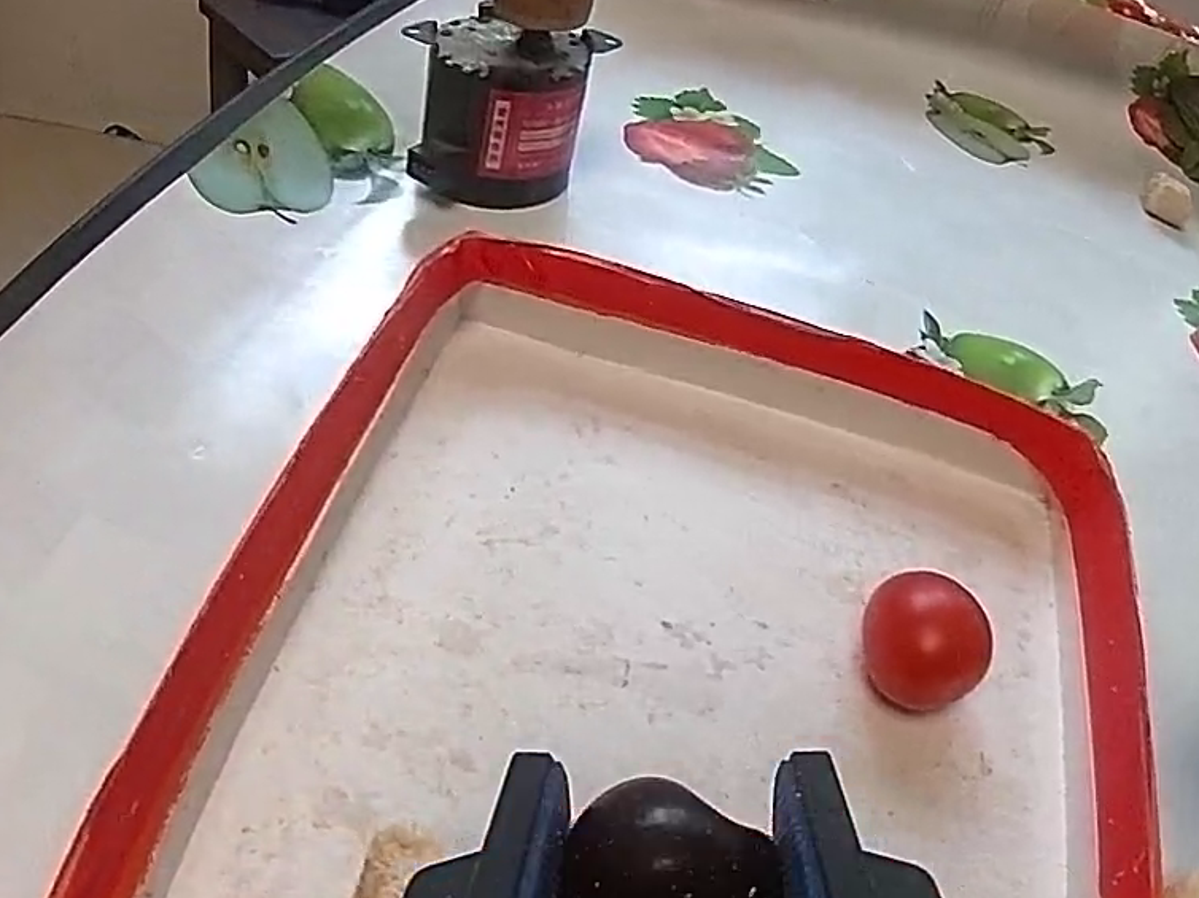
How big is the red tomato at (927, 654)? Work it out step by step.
True span: about 3.4 cm
Endpoints: (927, 569), (927, 714)
Span in the image = 714 - 569 = 145 px
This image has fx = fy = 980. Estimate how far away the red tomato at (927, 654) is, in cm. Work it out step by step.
Depth = focal length * true span / span in the image = 980 * 3.4 / 145 = 23.0 cm
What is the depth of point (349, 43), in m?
0.341
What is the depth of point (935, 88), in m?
0.508
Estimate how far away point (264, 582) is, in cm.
19.4
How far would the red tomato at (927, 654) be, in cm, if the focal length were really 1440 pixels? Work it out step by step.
Depth = focal length * true span / span in the image = 1440 * 3.4 / 145 = 33.8 cm
